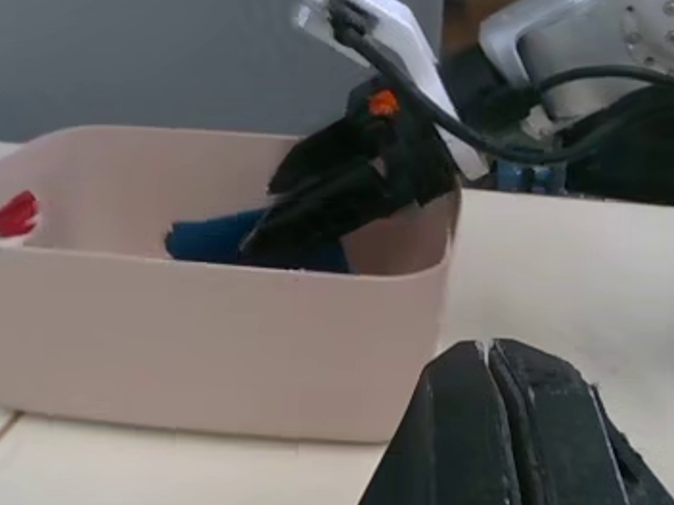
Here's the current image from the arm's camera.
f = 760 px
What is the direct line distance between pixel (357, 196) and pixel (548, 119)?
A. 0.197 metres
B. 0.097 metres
B

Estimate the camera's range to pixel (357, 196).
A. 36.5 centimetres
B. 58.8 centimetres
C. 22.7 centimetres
A

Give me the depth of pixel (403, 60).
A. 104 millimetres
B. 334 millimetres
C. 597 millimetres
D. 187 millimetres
B

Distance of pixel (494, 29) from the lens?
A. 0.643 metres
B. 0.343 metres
B

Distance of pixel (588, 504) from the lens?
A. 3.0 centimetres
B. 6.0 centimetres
B

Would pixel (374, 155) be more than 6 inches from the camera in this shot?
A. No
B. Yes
B

